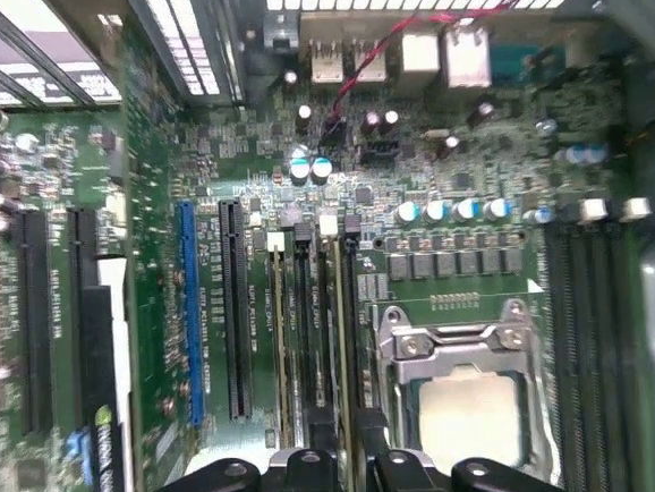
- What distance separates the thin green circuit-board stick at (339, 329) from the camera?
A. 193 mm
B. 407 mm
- A
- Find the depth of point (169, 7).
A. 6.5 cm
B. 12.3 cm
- B
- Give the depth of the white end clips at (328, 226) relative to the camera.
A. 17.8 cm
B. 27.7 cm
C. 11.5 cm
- A
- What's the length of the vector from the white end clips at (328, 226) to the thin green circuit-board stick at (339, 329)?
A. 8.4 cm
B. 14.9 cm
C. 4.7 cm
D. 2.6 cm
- C
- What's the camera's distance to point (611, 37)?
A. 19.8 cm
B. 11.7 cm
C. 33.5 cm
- A
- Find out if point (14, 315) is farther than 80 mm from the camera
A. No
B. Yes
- B
